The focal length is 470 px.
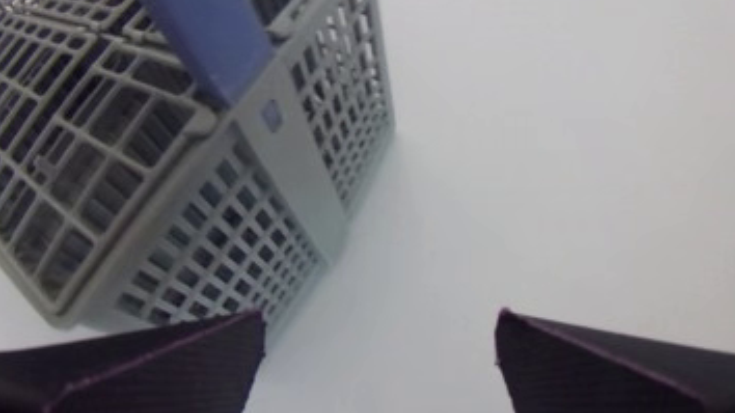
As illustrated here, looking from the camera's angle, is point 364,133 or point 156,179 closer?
point 156,179

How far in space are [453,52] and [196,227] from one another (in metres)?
0.185

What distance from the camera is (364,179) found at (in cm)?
21.9

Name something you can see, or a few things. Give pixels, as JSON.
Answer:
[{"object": "basket", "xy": [135, 121]}]

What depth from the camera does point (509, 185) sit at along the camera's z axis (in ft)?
0.704

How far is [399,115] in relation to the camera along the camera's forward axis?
0.242 metres

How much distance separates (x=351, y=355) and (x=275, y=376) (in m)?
0.035

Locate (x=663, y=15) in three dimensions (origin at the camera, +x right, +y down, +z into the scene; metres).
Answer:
(0.195, -0.127, 0.250)

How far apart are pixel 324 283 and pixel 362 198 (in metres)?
0.044

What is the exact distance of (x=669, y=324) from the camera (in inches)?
6.77

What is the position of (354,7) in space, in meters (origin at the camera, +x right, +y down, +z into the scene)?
(-0.005, -0.070, 0.155)

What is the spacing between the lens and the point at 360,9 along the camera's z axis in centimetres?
15.9

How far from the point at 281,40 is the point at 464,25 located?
0.171m

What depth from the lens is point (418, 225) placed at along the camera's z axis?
0.213m

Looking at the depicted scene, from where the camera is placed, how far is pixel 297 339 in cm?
19.8

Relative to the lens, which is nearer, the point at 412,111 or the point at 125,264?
the point at 125,264

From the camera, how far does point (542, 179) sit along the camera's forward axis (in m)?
0.213

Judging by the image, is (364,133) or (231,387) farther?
(364,133)
